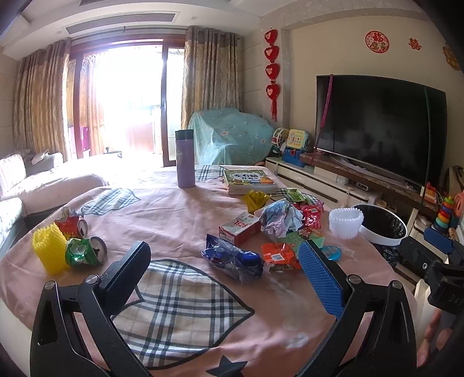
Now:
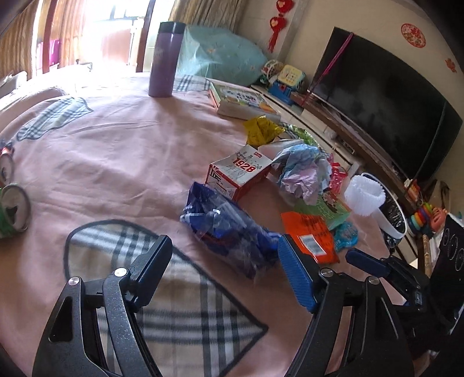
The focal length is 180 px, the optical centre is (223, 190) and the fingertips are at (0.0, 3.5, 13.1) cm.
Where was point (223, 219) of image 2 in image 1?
[219, 247]
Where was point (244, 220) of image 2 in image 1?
[231, 247]
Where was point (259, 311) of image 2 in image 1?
[247, 300]
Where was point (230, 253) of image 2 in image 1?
[226, 266]
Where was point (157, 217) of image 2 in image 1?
[190, 257]
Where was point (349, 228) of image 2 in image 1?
[329, 249]
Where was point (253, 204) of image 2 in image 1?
[249, 245]
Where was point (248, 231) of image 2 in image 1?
[233, 252]
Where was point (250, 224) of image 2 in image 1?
[234, 248]
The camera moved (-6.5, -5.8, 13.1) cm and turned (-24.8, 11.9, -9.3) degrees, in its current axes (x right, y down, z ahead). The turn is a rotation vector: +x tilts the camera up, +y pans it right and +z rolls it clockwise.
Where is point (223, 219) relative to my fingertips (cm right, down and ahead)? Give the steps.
Same point in image 1: (219, 247)
Lens distortion: too large to triangulate
Depth by eye ≈ 13.8 cm
Right of the camera = (x - centre x) · depth / focal length = (223 - 223) · 13.8 / 180 = 0.0 cm
Down from the camera = (y - centre y) · depth / focal length = (219 - 190) · 13.8 / 180 = 2.2 cm
From the fingertips = (right, down, depth) - fingertips = (0.0, 2.2, 13.8) - (0.0, 3.5, 13.1) = (0.0, -1.3, 0.7) cm
Between the fingers? maybe
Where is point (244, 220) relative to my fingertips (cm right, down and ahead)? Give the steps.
Same point in image 1: (231, 247)
Lens distortion: small
Corrected for the turn = (231, 247) rotated by (24.8, -11.9, 9.3) degrees = (191, 165)
Disparity in y = 165 - 220 = -55 px
Pixels from centre = 165 - 190 = -25 px
Depth = (focal length · move down - pixels from centre · move ahead) / disparity = (180 · (-5.8) - (-25) · 13.1) / (-55) = (-1044 - (-327.5)) / (-55) = -716.5 / (-55) = 13.0 cm
Right of the camera = (x - centre x) · depth / focal length = (244 - 223) · 13.0 / 180 = 1.5 cm
Down from the camera = (y - centre y) · depth / focal length = (220 - 190) · 13.0 / 180 = 2.2 cm
From the fingertips = (right, down, depth) - fingertips = (1.5, 2.2, 13.0) - (0.0, 3.5, 13.1) = (1.5, -1.3, -0.1) cm
Between the fingers? maybe
